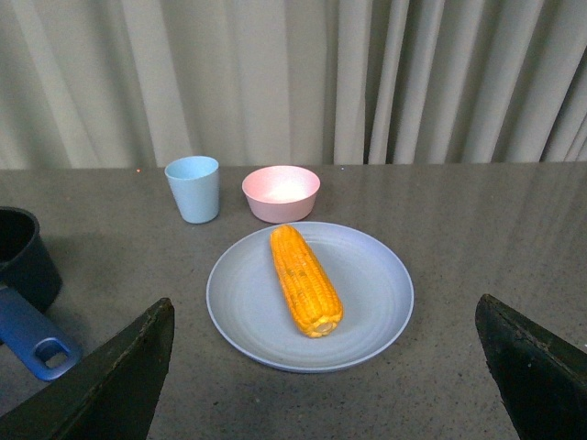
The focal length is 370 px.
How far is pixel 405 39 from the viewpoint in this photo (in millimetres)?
600

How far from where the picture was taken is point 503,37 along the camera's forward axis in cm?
60.7

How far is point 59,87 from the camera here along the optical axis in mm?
630

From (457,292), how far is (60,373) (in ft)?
1.29

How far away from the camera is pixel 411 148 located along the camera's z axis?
69.9cm

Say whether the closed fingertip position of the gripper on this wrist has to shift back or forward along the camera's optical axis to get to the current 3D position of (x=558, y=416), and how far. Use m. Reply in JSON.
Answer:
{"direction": "back", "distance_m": 0.028}

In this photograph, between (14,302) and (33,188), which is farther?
(33,188)

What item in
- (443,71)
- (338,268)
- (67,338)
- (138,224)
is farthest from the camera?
(443,71)

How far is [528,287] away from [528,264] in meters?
0.05

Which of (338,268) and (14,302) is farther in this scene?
(338,268)

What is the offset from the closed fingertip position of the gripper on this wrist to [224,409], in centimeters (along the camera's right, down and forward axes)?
(-6.7, 13.6, 21.1)

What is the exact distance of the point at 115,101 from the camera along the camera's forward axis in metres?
0.66

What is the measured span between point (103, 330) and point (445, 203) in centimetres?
52.1

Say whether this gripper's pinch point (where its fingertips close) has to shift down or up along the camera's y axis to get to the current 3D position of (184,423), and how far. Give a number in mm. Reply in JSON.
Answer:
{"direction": "down", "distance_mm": 143}

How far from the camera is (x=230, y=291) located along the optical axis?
0.41 meters

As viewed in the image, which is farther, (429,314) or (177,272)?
(177,272)

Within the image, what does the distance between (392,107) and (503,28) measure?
212 mm

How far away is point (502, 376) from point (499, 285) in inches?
15.77

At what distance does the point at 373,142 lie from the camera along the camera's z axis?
27.45 inches

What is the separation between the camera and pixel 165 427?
29.9 cm

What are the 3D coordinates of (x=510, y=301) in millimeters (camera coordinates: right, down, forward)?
(248, 88, 414)

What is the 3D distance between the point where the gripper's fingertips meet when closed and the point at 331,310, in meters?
0.26

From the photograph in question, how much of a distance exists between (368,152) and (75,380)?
70.5 centimetres

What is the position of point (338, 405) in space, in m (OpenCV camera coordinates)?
(0.039, 0.156, 0.313)

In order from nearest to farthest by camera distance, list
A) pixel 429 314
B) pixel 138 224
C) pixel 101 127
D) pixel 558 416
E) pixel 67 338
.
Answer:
pixel 558 416
pixel 67 338
pixel 429 314
pixel 138 224
pixel 101 127

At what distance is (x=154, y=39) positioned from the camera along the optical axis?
0.58 metres

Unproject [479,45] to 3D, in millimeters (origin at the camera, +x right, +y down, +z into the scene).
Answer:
(317, -306, 619)
